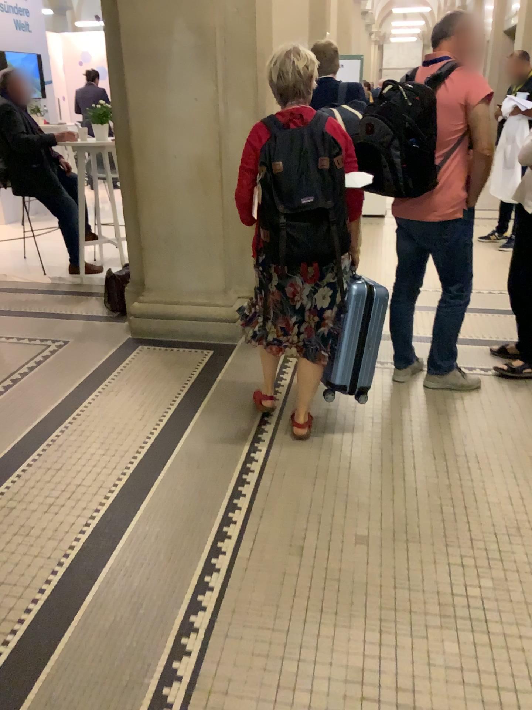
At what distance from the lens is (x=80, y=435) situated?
2736 mm

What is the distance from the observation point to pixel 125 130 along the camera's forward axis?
3422 mm

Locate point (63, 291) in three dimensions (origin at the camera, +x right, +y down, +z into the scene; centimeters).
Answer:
(-163, -49, 474)

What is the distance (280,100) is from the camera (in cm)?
226

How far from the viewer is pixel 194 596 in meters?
1.85

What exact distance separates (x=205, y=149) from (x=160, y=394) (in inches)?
55.9

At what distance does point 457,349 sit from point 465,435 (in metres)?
0.96

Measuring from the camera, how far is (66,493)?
2.33 metres

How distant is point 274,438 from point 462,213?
1381mm

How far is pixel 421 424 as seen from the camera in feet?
9.12

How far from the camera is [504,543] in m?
2.05

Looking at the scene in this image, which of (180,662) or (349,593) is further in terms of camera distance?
(349,593)

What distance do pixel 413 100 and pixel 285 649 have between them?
2.16 m

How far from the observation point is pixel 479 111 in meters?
2.57

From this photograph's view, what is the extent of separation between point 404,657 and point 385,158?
195 cm

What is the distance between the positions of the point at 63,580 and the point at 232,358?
73.2 inches

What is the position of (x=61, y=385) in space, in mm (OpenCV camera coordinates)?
(-1120, 177, 3221)

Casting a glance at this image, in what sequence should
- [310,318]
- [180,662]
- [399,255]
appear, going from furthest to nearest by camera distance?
[399,255], [310,318], [180,662]

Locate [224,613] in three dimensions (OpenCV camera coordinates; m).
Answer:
(-0.13, 0.78, 1.79)

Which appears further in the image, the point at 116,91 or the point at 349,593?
the point at 116,91

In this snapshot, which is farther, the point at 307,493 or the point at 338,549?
the point at 307,493

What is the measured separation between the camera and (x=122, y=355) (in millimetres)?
3617

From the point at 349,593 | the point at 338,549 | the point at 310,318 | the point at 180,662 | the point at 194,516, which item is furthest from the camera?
the point at 310,318
